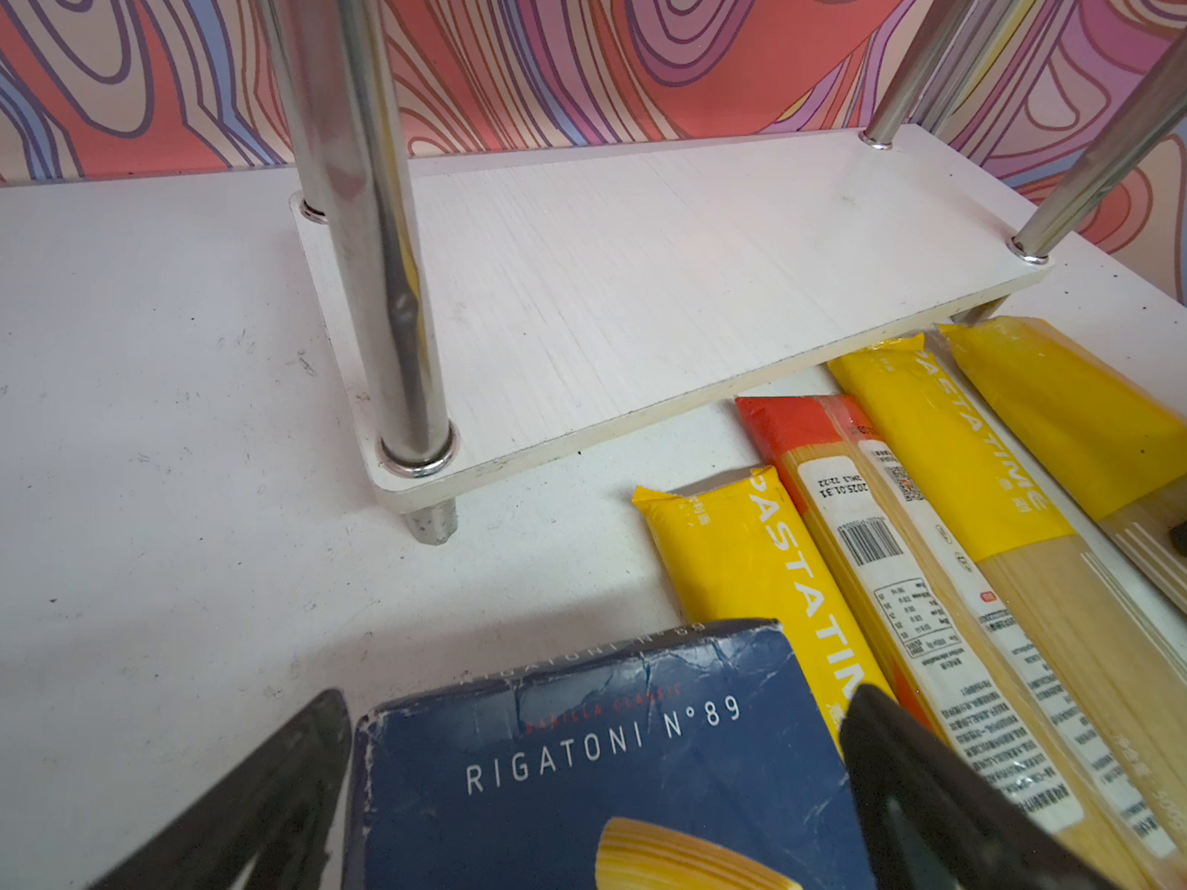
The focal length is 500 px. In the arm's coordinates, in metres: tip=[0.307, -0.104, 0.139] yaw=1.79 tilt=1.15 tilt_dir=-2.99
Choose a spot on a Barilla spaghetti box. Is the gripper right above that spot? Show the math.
Barilla spaghetti box: at (640, 762)
Where the gripper would land: (554, 773)
Error right in the picture ≈ 0.025 m
Error up in the picture ≈ 0.004 m
Picture right, in the arm's axes = (cos(yaw), sin(yaw)) = (cos(1.79), sin(1.79)) = (-0.217, 0.976)
Picture up, in the arm's axes = (-sin(yaw), cos(yaw)) = (-0.976, -0.217)
Move = error right × picture right + error up × picture up = 0.025 × (-0.217, 0.976) + 0.004 × (-0.976, -0.217) = (-0.009, 0.024) m
Target = tip + move = (0.307, -0.104) + (-0.009, 0.024) = (0.298, -0.080) m
Length of the move = √((-0.009)² + 0.024²) = 0.026 m
Lined up (within 0.02 m)? 0.026 ≥ 0.02, so no
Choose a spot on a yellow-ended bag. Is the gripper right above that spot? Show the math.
Yellow-ended bag: at (739, 554)
Where the gripper would land: (554, 773)
Error right in the picture ≈ 0.087 m
Error up in the picture ≈ 0.087 m
Picture right, in the arm's axes = (cos(yaw), sin(yaw)) = (cos(1.79), sin(1.79)) = (-0.217, 0.976)
Picture up, in the arm's axes = (-sin(yaw), cos(yaw)) = (-0.976, -0.217)
Move = error right × picture right + error up × picture up = 0.087 × (-0.217, 0.976) + 0.087 × (-0.976, -0.217) = (-0.104, 0.066) m
Target = tip + move = (0.307, -0.104) + (-0.104, 0.066) = (0.203, -0.038) m
Length of the move = √((-0.104)² + 0.066²) = 0.123 m
Lined up (within 0.02 m)? 0.123 ≥ 0.02, so no
